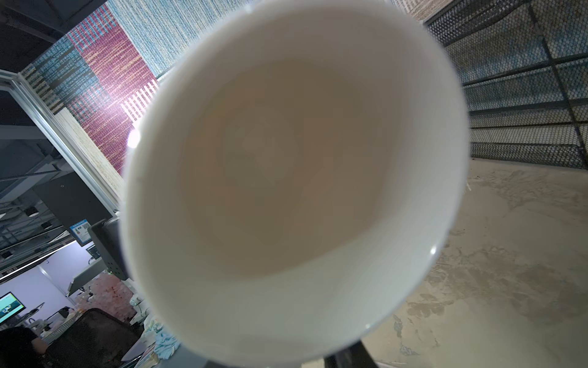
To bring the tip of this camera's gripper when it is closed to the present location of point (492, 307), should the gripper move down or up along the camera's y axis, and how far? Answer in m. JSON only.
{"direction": "down", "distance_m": 0.126}

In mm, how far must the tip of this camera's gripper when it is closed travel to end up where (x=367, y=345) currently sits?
379

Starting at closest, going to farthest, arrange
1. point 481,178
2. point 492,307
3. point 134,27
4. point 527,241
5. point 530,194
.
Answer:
point 492,307 < point 527,241 < point 530,194 < point 481,178 < point 134,27

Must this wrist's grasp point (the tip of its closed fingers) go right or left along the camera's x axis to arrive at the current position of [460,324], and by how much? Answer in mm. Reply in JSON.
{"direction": "right", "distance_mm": 260}

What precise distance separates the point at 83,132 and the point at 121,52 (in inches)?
10.15

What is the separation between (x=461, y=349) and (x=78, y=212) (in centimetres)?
107.4

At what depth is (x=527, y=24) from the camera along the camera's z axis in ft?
1.232

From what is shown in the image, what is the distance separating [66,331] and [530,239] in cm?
243.9

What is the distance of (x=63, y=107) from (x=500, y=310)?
110.9 centimetres

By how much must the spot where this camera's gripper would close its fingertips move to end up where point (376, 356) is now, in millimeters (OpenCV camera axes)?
(144, 224, 251)

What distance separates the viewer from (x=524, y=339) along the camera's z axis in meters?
0.263

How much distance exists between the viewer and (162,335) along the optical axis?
75.7 centimetres

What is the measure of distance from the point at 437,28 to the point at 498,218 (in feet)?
1.201

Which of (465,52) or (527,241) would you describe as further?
(465,52)

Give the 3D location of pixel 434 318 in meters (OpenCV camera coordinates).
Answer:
(0.238, 0.212, 0.342)

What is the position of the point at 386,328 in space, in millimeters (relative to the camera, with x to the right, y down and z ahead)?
(173, 247, 371)

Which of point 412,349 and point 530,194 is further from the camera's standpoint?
point 530,194

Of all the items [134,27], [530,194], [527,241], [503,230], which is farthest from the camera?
[134,27]

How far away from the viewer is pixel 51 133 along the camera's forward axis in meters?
0.609

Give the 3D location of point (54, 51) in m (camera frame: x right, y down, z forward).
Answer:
(-0.676, -0.350, 0.593)

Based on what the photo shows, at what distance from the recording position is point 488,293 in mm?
326

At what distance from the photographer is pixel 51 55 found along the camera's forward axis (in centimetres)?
59.4

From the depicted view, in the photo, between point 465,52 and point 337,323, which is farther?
point 465,52

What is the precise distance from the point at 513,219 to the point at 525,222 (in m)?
0.018

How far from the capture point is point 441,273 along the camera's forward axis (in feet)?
1.298

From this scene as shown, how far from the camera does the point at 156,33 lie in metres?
0.604

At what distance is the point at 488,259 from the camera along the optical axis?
365 millimetres
